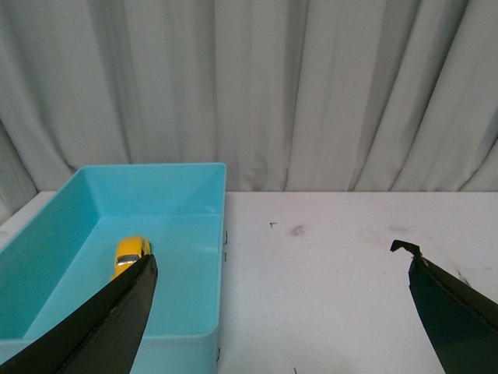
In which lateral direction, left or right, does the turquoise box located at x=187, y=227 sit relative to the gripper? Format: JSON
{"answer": "left"}
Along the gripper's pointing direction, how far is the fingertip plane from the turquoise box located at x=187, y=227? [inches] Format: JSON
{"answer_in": 13.5}
